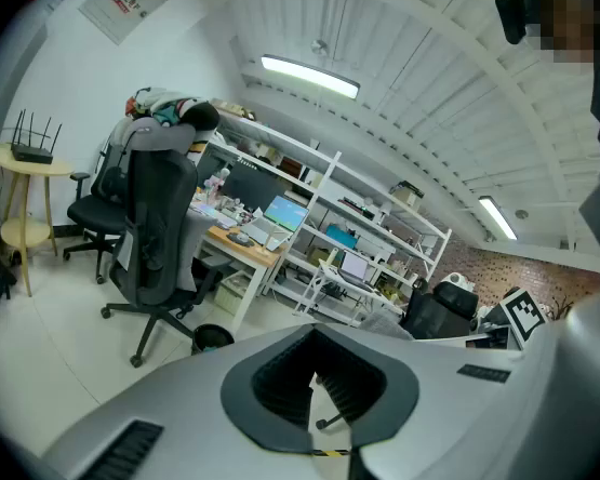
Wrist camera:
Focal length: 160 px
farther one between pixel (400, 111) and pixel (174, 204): pixel (400, 111)
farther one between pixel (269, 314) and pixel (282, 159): pixel (282, 159)
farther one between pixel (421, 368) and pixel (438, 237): pixel (438, 237)
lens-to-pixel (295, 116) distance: 2.48m
